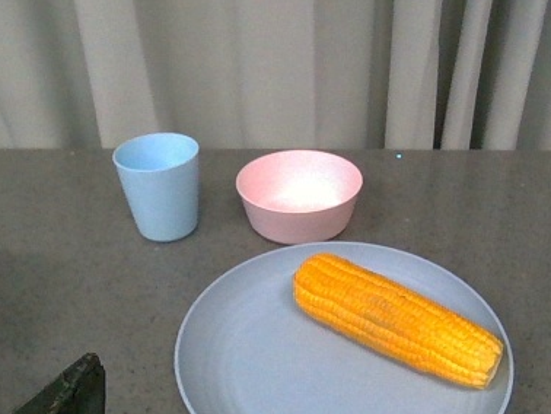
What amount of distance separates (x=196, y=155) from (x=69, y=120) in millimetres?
308

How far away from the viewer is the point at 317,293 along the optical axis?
0.417 metres

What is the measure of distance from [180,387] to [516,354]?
0.241m

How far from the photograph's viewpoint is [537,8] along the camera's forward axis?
0.597m

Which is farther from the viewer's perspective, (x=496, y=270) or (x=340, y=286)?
(x=496, y=270)

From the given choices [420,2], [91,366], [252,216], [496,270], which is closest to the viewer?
[91,366]

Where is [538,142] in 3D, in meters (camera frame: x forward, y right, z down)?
(0.717, 0.329, -0.081)

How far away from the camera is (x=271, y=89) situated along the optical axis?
68.4 centimetres

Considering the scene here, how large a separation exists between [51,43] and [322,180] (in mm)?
370

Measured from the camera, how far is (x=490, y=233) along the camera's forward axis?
0.554m

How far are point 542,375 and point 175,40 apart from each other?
0.524 meters

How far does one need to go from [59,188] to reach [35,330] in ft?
0.793

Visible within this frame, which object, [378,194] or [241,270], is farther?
[378,194]

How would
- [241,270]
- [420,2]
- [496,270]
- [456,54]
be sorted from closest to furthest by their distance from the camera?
1. [241,270]
2. [496,270]
3. [420,2]
4. [456,54]

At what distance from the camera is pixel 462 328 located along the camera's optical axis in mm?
372

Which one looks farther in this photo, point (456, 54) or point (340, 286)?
point (456, 54)

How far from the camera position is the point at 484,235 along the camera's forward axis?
55.4cm

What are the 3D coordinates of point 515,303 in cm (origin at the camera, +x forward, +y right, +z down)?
(46.3, 19.6, 7.9)

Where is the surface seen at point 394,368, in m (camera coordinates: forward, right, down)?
(0.399, 0.083, 0.113)

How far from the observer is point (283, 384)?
0.390 m

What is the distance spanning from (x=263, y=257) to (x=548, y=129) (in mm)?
434

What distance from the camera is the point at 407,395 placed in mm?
377

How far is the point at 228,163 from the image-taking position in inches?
27.83
